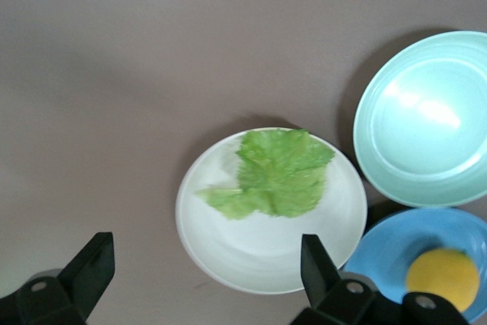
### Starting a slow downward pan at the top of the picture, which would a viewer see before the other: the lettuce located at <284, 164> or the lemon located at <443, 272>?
The lettuce.

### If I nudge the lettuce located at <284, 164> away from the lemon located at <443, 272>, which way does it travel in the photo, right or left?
Left.

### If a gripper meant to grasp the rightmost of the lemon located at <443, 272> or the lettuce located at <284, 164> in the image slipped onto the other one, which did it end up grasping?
The lettuce.

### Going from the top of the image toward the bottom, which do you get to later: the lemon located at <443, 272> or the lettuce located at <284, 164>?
The lemon.

